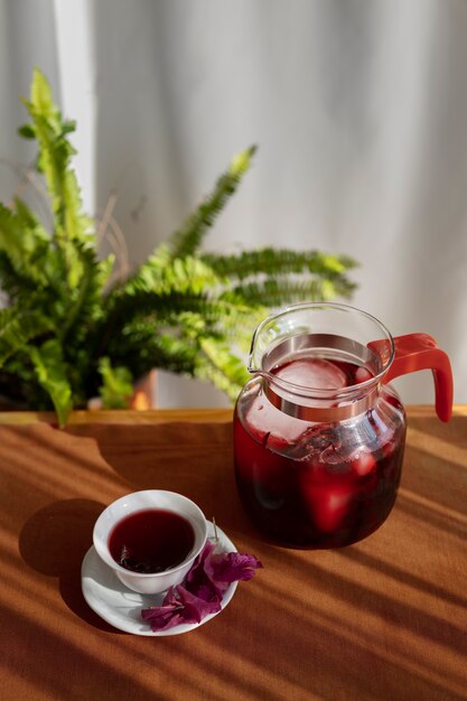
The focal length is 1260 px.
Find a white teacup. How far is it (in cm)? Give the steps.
Pixel: (142, 505)
Edges: (103, 561), (199, 508)
Apparent span = √((199 - 103)² + (561 - 508)²) = 110 px
True span ≈ 7.8 cm
Distance = focal length × true span / apparent span = 1260 × 7.8 / 110 = 89.3 cm
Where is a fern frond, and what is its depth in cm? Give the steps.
Pixel: (57, 171)
Edges: (37, 71), (77, 281)
Apparent span = √((77 - 37)² + (281 - 71)²) = 214 px
True span ≈ 21.6 cm
Distance = focal length × true span / apparent span = 1260 × 21.6 / 214 = 127.2 cm
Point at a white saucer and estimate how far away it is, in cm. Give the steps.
Pixel: (133, 601)
Edges: (85, 598), (236, 585)
Apparent span = √((236 - 85)² + (598 - 585)²) = 152 px
True span ≈ 10.5 cm
Distance = focal length × true span / apparent span = 1260 × 10.5 / 152 = 87.0 cm
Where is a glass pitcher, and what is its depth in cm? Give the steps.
Pixel: (326, 423)
Edges: (292, 547), (357, 309)
Apparent span = √((357 - 292)² + (547 - 309)²) = 247 px
True span ≈ 17.2 cm
Distance = focal length × true span / apparent span = 1260 × 17.2 / 247 = 87.7 cm
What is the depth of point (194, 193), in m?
1.48
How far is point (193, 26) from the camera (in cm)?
134.1
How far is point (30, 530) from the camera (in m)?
0.93
